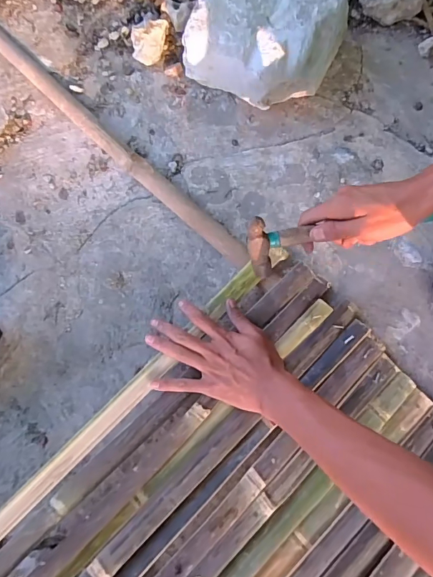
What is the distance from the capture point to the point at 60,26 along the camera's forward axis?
763 mm

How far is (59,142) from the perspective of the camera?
0.71 m

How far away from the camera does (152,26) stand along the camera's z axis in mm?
679

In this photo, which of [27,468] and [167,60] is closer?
[27,468]

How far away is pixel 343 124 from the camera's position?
0.66 metres

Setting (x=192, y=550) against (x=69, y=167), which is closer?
(x=192, y=550)

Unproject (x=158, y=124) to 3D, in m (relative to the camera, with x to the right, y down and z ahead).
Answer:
(-0.101, -0.296, 0.706)

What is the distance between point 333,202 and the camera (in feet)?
1.48

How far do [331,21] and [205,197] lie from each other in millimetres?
343

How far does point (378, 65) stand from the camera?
0.66 metres

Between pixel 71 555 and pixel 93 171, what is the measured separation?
1.793 ft

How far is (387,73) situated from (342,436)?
614mm

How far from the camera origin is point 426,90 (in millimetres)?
652

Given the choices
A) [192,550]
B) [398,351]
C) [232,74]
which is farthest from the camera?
[232,74]

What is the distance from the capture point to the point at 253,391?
19.61 inches

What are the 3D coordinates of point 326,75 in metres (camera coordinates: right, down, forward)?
(0.198, -0.383, 0.681)

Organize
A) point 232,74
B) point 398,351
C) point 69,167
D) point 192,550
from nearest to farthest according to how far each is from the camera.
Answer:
1. point 192,550
2. point 398,351
3. point 232,74
4. point 69,167

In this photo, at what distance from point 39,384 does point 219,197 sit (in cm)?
38.5

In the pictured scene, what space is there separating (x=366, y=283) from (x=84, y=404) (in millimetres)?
441

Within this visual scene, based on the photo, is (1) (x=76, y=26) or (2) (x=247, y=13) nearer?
(2) (x=247, y=13)

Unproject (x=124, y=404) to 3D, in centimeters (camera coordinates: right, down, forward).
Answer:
(-11.8, 14.7, 55.3)

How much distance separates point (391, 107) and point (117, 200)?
49.2 centimetres

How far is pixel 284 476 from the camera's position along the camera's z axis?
0.52 m
